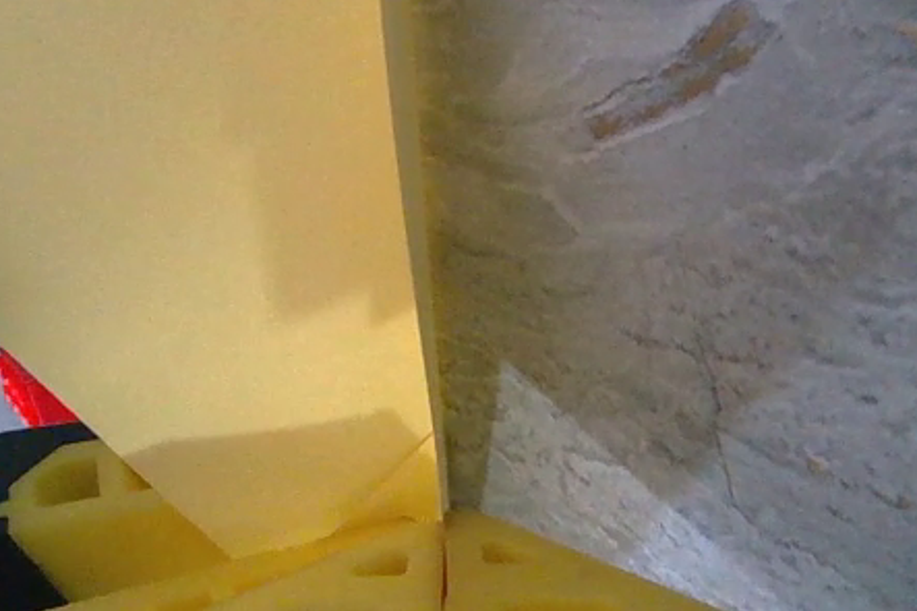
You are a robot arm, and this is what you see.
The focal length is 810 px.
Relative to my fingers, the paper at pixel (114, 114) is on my left.
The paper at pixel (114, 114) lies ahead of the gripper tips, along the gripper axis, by 2.0 cm.
